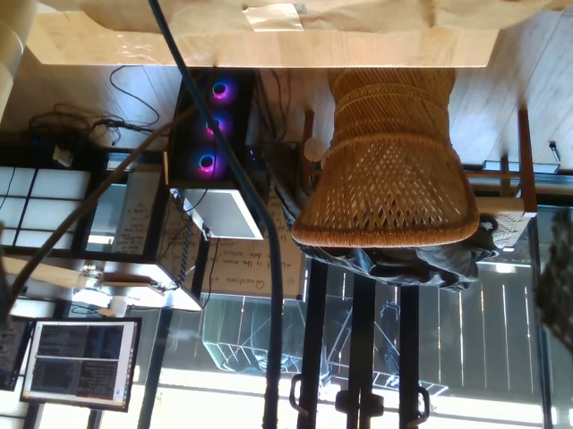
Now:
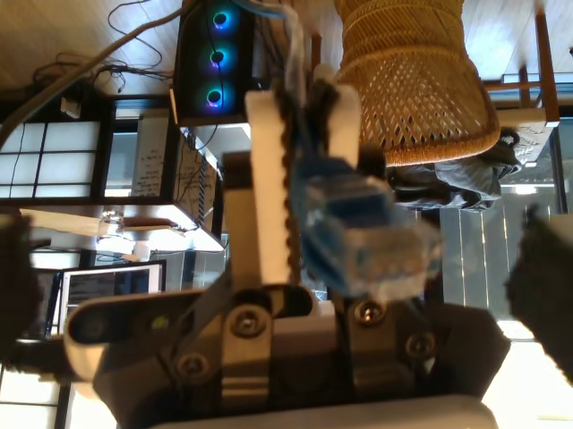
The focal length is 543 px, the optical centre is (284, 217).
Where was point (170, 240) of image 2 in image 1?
[148, 297]
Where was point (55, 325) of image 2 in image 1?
[21, 376]
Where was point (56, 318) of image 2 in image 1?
[24, 368]
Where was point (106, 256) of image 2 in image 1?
[82, 307]
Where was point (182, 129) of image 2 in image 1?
[171, 190]
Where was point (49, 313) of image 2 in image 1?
[17, 362]
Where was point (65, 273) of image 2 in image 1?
[38, 323]
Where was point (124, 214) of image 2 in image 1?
[105, 269]
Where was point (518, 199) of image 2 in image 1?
[496, 277]
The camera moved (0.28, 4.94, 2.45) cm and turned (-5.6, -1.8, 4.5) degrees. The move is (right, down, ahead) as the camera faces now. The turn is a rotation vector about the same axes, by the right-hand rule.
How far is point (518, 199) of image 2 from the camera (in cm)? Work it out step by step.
In image 1: (496, 277)
Lens distortion: small
Without the rotation = (496, 277) rotated by (5.6, 1.8, -4.5) degrees = (517, 207)
Parallax in y = 207 − 199 = 8 px, too small to triangulate
Depth by eye ≈ 315.2 cm
